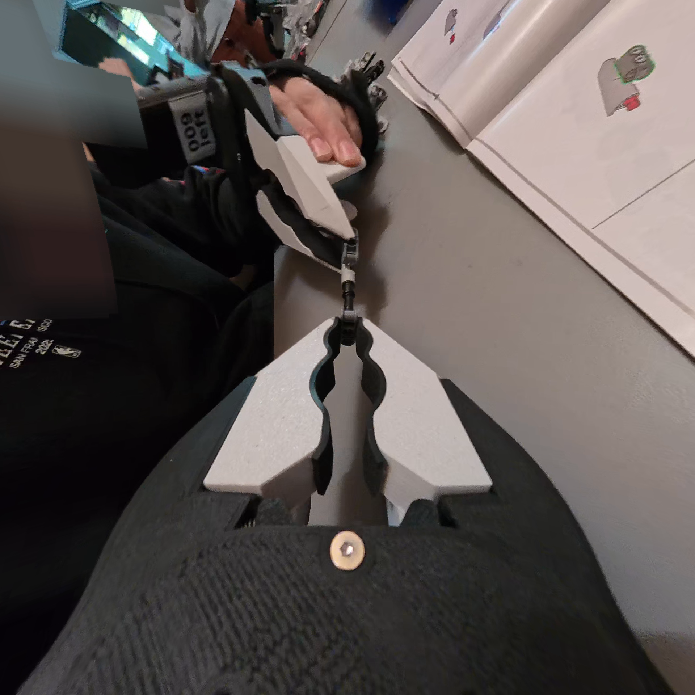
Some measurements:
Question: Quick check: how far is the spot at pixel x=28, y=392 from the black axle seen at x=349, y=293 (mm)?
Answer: 232

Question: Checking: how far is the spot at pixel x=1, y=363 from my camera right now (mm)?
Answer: 198

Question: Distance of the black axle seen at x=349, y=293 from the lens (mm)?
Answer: 152

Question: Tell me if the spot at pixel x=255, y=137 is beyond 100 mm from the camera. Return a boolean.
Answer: True

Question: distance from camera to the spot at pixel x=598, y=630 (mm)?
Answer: 44

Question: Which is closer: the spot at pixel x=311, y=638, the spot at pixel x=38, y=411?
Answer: spot at pixel x=311, y=638

